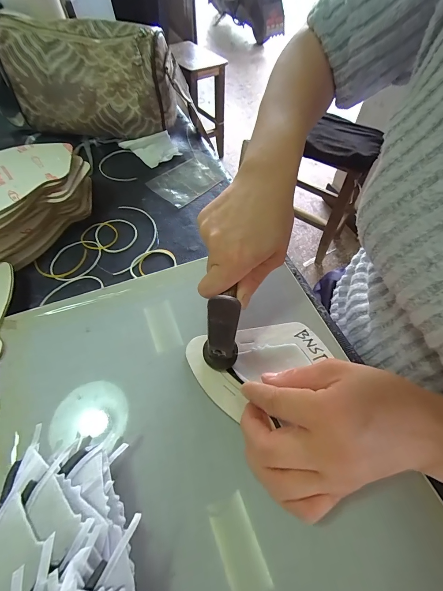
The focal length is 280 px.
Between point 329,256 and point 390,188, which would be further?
point 329,256

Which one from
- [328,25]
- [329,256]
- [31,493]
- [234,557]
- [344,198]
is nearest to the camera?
[31,493]

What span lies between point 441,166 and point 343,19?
0.183 meters

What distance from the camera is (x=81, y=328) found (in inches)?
10.60

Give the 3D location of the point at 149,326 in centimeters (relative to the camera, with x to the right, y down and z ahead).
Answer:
(-6.8, 2.7, 27.4)

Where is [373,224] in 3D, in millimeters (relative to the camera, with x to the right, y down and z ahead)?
(109, -53, 197)

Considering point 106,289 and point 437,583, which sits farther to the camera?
point 106,289

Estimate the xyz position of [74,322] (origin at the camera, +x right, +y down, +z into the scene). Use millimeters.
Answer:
(-139, 23, 272)

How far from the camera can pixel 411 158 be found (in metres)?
0.172

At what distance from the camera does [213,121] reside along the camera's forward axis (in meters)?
1.511

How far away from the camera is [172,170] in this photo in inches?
16.65

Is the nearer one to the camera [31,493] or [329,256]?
[31,493]

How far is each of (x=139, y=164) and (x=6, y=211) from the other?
0.202 metres

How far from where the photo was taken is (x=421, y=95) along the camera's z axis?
173mm

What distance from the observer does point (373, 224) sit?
0.197 meters

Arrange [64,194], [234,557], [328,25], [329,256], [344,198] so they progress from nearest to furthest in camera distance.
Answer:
[234,557] → [328,25] → [64,194] → [344,198] → [329,256]

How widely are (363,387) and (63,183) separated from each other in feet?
1.181

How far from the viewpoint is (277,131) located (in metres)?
0.233

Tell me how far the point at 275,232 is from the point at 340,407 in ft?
0.418

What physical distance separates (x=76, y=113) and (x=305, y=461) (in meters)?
0.506

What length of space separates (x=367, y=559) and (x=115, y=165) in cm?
50.9

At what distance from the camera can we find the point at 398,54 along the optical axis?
0.212m

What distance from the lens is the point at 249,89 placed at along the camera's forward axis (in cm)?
218.7
